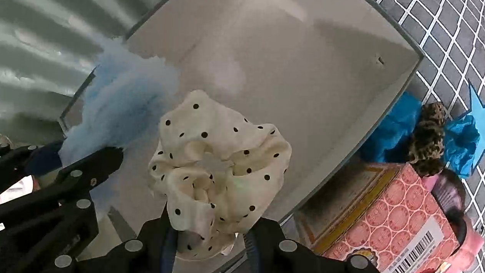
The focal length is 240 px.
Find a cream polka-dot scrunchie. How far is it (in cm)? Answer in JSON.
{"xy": [212, 205], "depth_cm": 8.8}
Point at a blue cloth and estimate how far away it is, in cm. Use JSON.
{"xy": [387, 142], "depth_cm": 18.0}
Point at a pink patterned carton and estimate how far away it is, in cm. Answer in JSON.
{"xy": [374, 210], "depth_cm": 9.4}
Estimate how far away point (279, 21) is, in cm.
25.4
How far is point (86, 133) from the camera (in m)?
0.139
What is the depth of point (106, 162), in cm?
13.1
